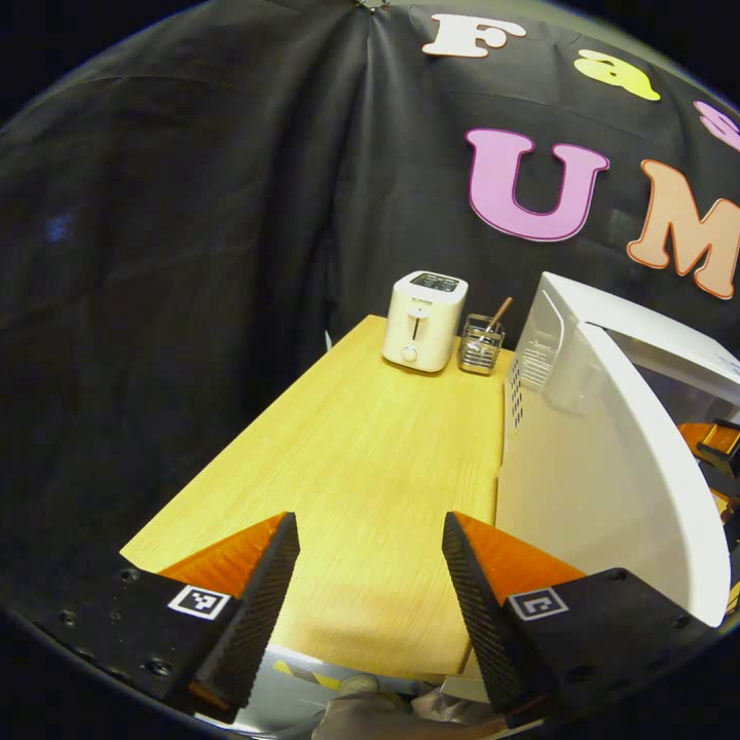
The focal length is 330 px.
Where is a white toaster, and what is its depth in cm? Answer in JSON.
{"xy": [427, 304], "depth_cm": 52.3}
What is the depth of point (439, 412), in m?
0.498
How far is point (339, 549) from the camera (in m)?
0.282
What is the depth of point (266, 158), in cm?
42.9
